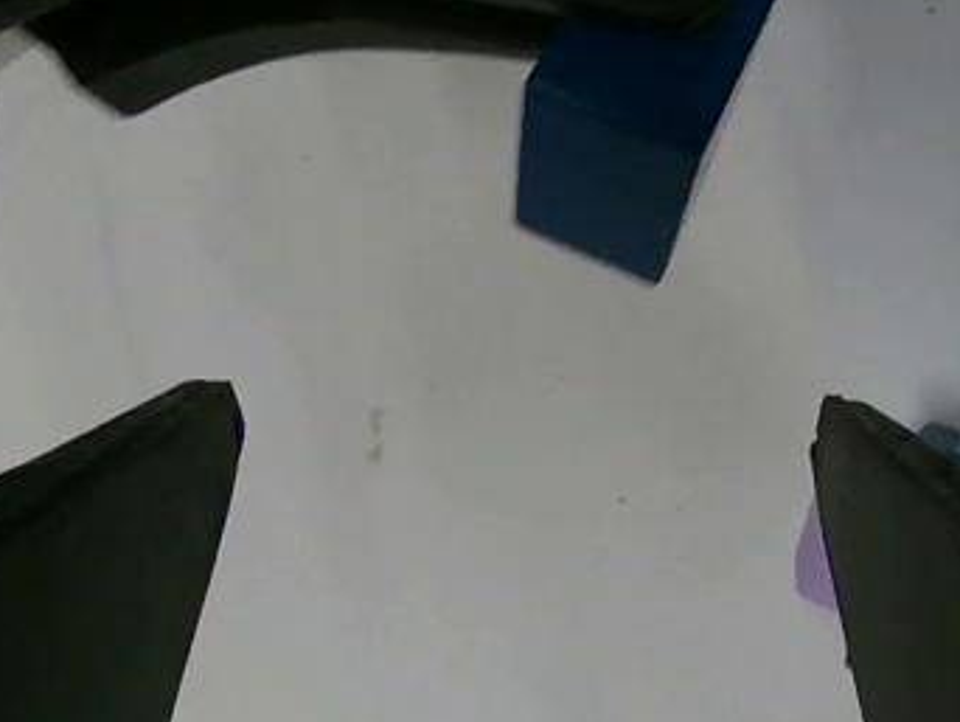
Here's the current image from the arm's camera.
fingers to the blue block at pixel (624, 116) forward along the tool axis (cm): 4.6
the blue block at pixel (624, 116) left or right of hand: right
